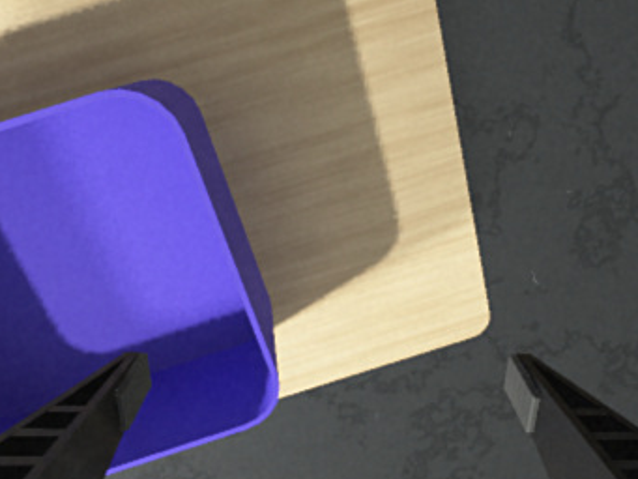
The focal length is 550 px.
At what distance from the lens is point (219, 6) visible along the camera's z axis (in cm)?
23.0

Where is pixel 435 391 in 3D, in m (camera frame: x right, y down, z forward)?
(0.066, 0.087, 0.305)

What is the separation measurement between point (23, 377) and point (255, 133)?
0.543 ft

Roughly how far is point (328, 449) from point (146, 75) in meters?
0.219

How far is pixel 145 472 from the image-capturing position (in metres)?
0.298

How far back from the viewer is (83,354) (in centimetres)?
26.8

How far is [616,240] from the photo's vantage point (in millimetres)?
288

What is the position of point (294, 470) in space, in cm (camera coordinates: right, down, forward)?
(-1.4, 13.5, 31.1)

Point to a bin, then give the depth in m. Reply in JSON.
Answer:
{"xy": [51, 285], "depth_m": 0.255}

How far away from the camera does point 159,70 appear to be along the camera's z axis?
0.235m

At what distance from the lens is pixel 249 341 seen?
276mm

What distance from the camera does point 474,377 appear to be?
1.002 ft

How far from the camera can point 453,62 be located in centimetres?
24.9
